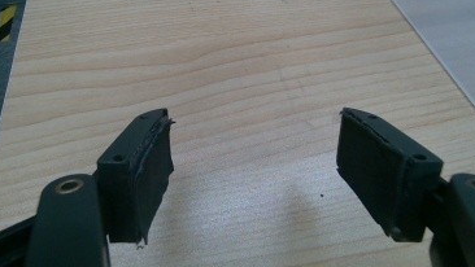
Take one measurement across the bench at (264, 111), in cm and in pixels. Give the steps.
Real span ≈ 24.1 cm
Edge pixels: (3, 111), (474, 111)
Span in pixels = 474 − 3 = 471 px
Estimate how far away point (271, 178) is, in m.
0.125
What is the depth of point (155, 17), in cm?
17.7
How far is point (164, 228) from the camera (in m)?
0.112
